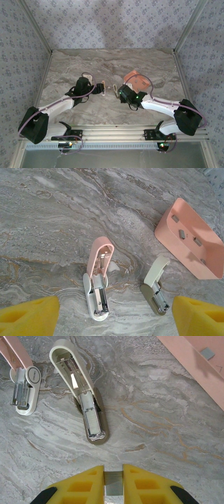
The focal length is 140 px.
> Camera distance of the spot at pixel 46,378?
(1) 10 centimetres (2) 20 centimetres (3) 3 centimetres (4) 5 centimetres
2
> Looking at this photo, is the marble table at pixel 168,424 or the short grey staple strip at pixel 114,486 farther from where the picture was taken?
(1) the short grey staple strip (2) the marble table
2
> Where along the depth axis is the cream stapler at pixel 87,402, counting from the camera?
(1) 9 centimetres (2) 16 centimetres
2
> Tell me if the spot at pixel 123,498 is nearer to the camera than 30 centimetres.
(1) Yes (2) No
1
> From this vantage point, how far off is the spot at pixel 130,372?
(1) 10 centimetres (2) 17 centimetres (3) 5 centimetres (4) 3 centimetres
2
